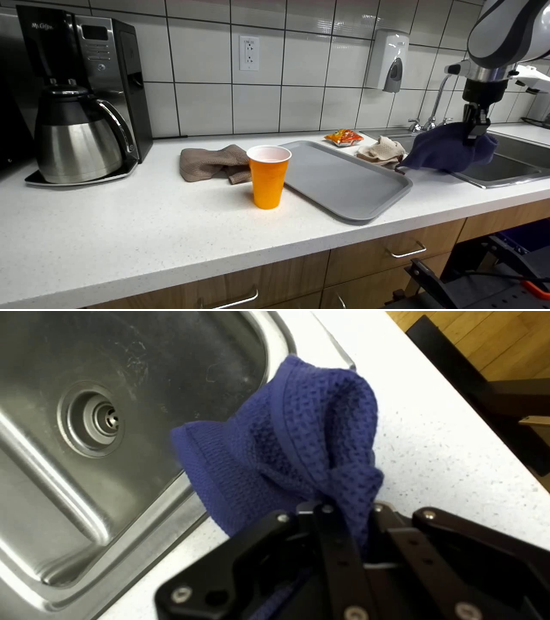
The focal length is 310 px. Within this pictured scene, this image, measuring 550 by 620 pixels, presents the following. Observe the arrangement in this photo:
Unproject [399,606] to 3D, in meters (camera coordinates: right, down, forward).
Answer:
(0.031, 0.037, 0.080)

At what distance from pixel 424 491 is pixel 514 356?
3.227ft

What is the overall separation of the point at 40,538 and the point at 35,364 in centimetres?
26.0

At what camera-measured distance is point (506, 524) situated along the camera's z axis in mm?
265

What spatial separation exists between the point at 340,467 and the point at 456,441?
176mm

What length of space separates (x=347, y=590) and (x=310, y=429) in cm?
7.3

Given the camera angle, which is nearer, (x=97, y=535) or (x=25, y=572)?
(x=25, y=572)

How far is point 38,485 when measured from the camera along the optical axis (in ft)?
1.579

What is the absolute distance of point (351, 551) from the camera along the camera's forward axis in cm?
9.3

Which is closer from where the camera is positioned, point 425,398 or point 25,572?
point 425,398

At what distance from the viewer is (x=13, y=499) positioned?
44.7 cm

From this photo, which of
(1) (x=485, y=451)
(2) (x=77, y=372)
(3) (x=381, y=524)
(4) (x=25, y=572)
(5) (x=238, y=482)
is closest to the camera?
(3) (x=381, y=524)

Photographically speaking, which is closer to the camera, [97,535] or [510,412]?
[97,535]

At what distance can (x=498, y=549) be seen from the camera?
9.8 cm

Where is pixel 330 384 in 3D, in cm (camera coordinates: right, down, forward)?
(2.2, -3.3, 13.5)

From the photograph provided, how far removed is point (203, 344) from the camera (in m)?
0.413

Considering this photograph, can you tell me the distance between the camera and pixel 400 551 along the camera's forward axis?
0.093m

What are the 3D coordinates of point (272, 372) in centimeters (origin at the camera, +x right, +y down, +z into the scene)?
(-0.5, -8.0, 27.9)

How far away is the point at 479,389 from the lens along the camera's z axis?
0.909 meters

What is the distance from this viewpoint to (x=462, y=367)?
945 mm

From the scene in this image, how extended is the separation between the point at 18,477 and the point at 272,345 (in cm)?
45.0

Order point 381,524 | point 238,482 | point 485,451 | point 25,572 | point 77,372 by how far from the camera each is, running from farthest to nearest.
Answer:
1. point 77,372
2. point 25,572
3. point 485,451
4. point 238,482
5. point 381,524

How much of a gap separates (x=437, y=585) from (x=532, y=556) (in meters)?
0.040
